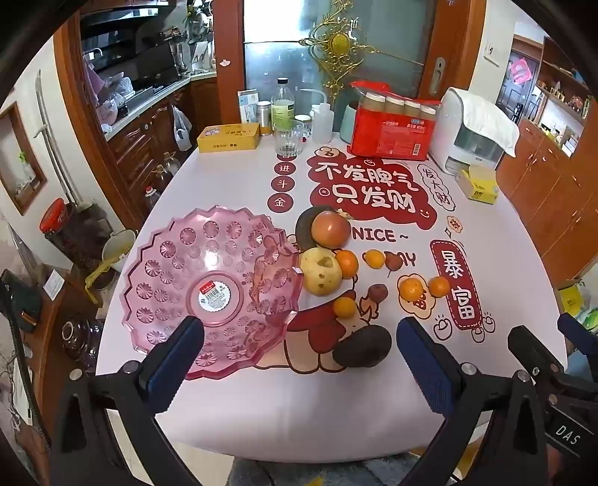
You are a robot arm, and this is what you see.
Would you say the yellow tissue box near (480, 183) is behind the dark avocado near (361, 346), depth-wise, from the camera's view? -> yes
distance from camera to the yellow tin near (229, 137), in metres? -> 0.590 metres
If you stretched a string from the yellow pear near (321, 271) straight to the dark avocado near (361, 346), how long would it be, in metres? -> 0.118 metres
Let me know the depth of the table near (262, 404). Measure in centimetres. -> 26.3 centimetres
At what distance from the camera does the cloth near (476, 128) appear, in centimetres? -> 43.9 centimetres
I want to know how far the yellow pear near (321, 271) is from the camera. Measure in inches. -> 12.8 inches
